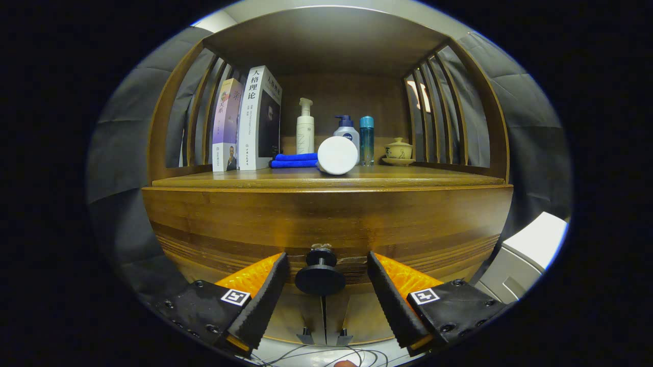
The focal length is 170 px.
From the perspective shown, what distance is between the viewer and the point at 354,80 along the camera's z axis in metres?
0.436

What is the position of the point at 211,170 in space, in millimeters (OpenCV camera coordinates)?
(-253, -49, 291)

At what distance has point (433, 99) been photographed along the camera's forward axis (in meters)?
0.301

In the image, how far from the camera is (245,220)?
0.134 meters

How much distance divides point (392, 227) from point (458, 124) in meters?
0.305

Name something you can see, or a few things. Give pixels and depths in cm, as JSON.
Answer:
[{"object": "slim teal bottle", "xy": [366, 138], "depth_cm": 38.3}, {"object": "folded blue cloth", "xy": [294, 158], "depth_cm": 31.5}, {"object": "white round container", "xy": [337, 155], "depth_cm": 15.1}, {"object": "small lidded teacup", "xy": [398, 151], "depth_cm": 38.3}, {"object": "blue-capped pump bottle", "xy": [347, 130], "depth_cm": 35.8}, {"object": "white pump bottle", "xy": [305, 128], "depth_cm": 36.0}]

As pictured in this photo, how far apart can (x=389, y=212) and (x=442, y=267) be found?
12.6 cm

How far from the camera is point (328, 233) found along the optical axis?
0.450 feet

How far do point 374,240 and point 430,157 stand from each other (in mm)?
362

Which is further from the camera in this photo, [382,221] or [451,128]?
[451,128]

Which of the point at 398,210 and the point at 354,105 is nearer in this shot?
the point at 398,210

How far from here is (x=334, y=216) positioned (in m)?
0.134

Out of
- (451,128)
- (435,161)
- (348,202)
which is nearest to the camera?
(348,202)

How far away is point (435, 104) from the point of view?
1.003 ft

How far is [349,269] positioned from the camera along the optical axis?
0.144 m

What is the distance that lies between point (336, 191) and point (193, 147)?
12.04 inches

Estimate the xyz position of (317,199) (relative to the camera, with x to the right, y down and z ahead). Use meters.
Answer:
(-0.010, 0.008, 0.130)

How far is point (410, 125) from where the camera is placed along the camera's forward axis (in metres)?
0.452
